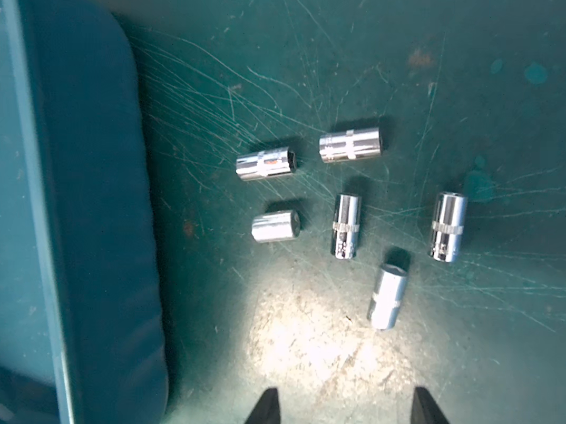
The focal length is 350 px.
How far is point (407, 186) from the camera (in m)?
0.155
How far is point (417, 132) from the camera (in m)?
0.152
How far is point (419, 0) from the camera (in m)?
0.147
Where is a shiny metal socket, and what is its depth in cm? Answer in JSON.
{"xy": [451, 205], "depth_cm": 14.2}
